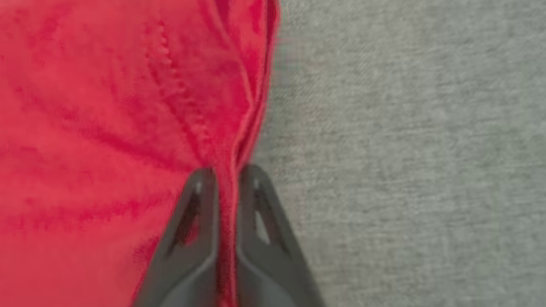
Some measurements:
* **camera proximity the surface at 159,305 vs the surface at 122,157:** the surface at 159,305
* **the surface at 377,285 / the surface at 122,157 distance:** 6.3 centimeters
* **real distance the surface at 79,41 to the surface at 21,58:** 1.6 centimeters
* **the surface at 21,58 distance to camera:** 11.3 centimeters
